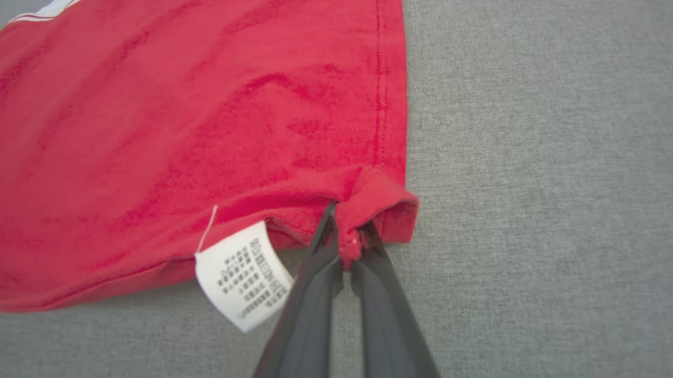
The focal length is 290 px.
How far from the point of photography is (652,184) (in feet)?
0.434

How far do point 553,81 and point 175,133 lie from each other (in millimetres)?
224

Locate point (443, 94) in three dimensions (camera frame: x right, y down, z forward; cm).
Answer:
(6.1, -5.4, 16.4)

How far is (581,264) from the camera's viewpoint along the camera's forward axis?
125mm

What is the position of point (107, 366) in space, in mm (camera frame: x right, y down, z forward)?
(-117, 91, 141)

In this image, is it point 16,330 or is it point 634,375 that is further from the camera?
point 16,330

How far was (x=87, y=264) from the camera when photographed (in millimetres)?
157

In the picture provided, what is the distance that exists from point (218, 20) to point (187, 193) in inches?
5.54

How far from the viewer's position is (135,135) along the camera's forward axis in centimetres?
18.2

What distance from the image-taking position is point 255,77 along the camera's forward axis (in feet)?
0.577

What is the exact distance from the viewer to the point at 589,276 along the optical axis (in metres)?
0.123

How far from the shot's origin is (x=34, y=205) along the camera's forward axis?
6.88 inches

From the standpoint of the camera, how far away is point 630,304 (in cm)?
11.8

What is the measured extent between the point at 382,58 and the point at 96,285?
204mm

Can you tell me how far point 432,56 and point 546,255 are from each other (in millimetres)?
126

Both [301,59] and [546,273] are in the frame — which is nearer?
[546,273]

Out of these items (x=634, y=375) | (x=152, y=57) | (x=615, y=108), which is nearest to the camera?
(x=634, y=375)
